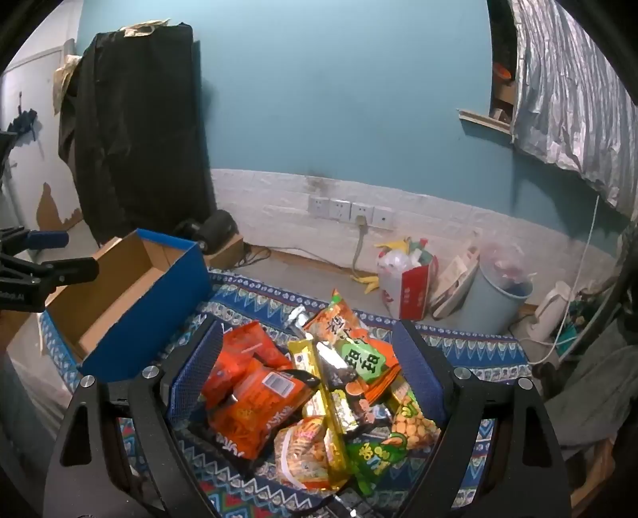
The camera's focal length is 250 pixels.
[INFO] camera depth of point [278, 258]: 1.178 metres
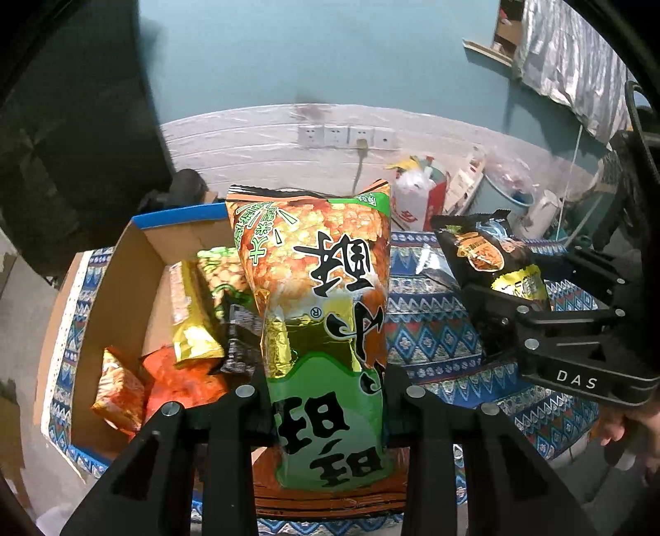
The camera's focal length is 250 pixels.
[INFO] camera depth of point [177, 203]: 0.698 metres
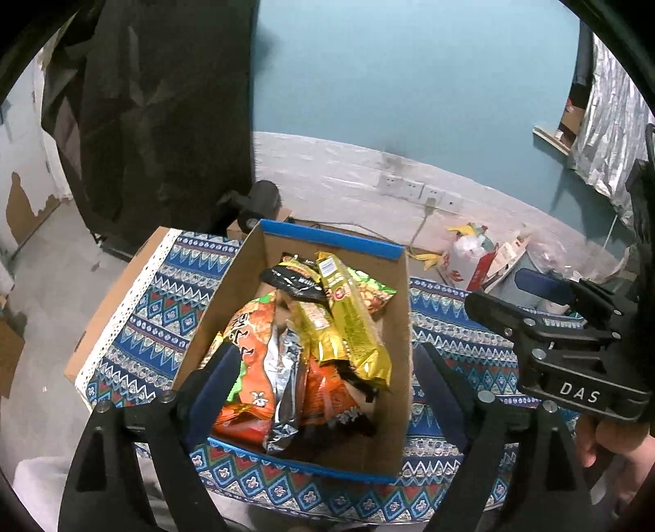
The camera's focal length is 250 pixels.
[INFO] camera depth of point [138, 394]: 0.254 metres
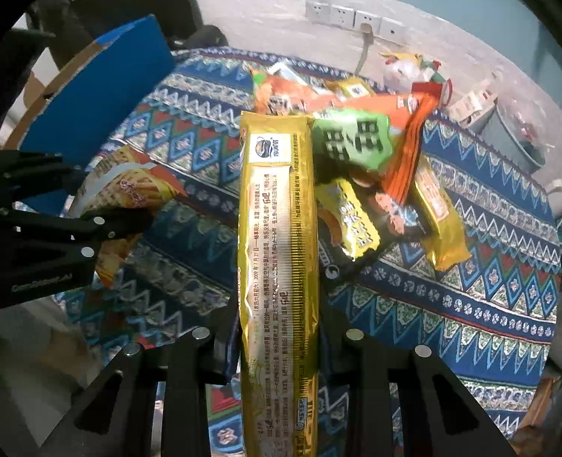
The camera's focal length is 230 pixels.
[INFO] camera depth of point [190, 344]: 0.070 metres
